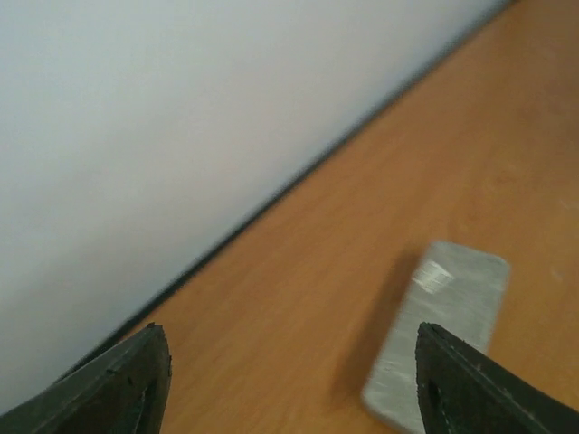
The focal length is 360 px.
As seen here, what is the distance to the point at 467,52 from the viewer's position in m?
0.551

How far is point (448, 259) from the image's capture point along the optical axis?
299mm

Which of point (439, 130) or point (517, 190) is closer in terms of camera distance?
point (517, 190)

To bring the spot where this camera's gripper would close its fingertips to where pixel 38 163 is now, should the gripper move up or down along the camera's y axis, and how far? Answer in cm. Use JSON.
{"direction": "up", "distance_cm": 7.9}

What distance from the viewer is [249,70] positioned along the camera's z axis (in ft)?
1.248

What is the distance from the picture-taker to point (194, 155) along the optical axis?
0.381 m

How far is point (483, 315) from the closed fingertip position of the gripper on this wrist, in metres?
0.228

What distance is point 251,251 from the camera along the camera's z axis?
40.4 centimetres

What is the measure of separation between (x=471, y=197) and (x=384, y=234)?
0.103 metres

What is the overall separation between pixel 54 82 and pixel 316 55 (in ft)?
0.948

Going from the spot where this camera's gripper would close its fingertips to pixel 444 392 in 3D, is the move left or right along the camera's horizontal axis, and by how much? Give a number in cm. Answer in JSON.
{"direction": "right", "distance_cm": 3.4}

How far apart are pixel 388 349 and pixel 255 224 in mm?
220

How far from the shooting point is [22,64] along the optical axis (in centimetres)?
24.5

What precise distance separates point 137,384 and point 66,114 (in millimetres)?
273

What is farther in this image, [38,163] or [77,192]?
[77,192]

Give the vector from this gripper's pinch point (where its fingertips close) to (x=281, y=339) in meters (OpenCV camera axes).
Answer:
(-0.006, 0.078, 0.233)

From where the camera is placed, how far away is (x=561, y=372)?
0.847ft

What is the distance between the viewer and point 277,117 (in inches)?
17.24

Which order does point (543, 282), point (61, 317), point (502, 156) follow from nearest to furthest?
point (543, 282)
point (61, 317)
point (502, 156)

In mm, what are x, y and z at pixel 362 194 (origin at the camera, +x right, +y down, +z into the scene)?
(89, -27, 417)

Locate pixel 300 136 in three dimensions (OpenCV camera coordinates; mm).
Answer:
(19, -111, 479)

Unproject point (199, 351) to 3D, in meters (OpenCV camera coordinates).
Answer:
(-0.084, 0.129, 0.341)

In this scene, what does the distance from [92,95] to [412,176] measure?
336mm

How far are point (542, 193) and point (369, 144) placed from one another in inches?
7.98

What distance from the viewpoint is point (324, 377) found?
11.72 inches

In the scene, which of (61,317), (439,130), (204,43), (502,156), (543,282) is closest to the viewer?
(543,282)

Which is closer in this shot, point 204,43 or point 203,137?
point 204,43
